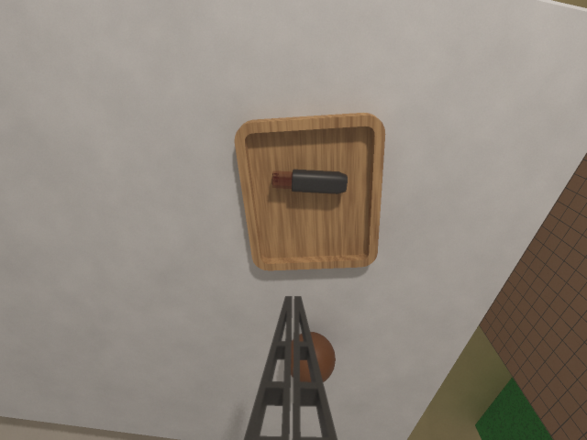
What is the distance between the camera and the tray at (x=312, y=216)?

266 mm.

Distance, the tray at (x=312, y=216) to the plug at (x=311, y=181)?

40 mm.

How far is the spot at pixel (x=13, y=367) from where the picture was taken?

370 mm.

